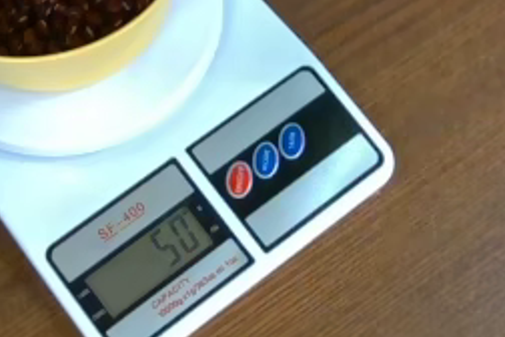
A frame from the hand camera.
1. The length of the display located at (173, 243) is what? Give it in cm. Return JSON.
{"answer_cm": 5.1}
2. Say how far the white scale located at (169, 175) is from the display located at (173, 243). Give it in cm. Return JSON.
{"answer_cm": 2.9}
3. What gripper opening do I need for the display located at (173, 243)? Give it in cm. Return JSON.
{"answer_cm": 2.1}
4. Find the distance between the white scale located at (169, 175) and the camera. Give it in cm. Return JSON.
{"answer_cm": 27.6}
